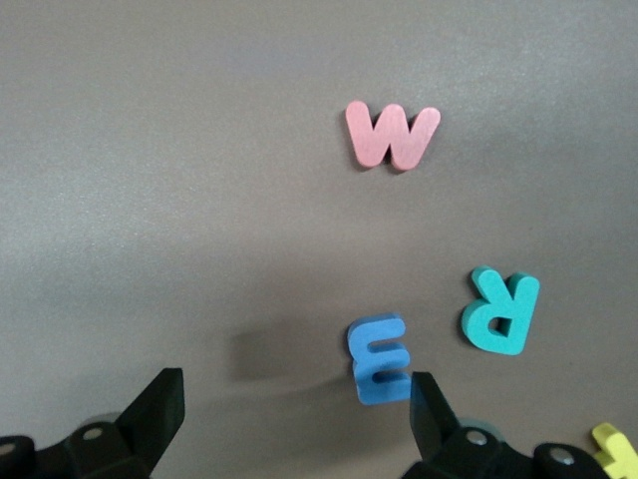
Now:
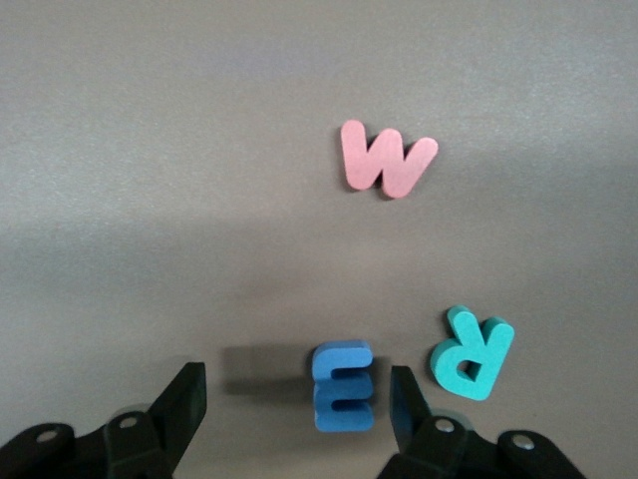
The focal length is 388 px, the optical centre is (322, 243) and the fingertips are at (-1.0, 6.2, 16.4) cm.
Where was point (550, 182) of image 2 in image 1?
[554, 133]
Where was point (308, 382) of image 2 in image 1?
[347, 359]
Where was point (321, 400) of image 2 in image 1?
[361, 375]
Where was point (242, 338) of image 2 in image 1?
[276, 325]
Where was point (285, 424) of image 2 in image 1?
[329, 403]
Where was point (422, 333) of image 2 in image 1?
[449, 298]
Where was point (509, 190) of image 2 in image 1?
[515, 147]
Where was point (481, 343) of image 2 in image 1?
[509, 299]
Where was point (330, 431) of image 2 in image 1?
[374, 403]
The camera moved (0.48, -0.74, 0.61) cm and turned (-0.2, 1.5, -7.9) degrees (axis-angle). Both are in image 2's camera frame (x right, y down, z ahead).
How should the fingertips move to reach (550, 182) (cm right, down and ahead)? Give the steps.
Same point in image 1: (554, 133)
Lens distortion: small
With the camera's turn undone = (554, 133) rotated by (0.2, -1.5, 7.9) degrees = (553, 165)
Parallax in y = 165 - 182 = -17 px
Pixels from centre = 165 - 243 = -78 px
Depth = (focal length * move down - pixels from centre * move ahead) / parallax = (388 * (-0.74) - (-78) * 0.61) / (-17) = (-287.12 - (-47.58)) / (-17) = -239.54 / (-17) = 14.1 cm
Right of the camera = (x - centre x) * depth / focal length = (550 - 322) * 14.1 / 388 = 8.3 cm
Down from the camera = (y - centre y) * depth / focal length = (182 - 243) * 14.1 / 388 = -2.2 cm
From the fingertips = (right, down, depth) - fingertips = (8.3, -2.2, 14.1) - (-1.0, 6.2, 16.4) = (9.3, -8.4, -2.3) cm
Between the fingers? no
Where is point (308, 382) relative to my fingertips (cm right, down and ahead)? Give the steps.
Same point in image 1: (347, 359)
Lens distortion: small
With the camera's turn undone = (347, 359) rotated by (0.2, -1.5, 7.9) degrees = (321, 359)
Parallax in y = 359 - 382 = -23 px
Pixels from centre = 359 - 243 = 116 px
Depth = (focal length * move down - pixels from centre * move ahead) / parallax = (388 * (-0.74) - 116 * 0.61) / (-23) = (-287.12 - 70.76) / (-23) = -357.88 / (-23) = 15.6 cm
Right of the camera = (x - centre x) * depth / focal length = (308 - 322) * 15.6 / 388 = -0.6 cm
Down from the camera = (y - centre y) * depth / focal length = (382 - 243) * 15.6 / 388 = 5.6 cm
From the fingertips = (right, down, depth) - fingertips = (-0.6, 5.6, 15.6) - (-1.0, 6.2, 16.4) = (0.4, -0.6, -0.8) cm
Between the fingers? yes
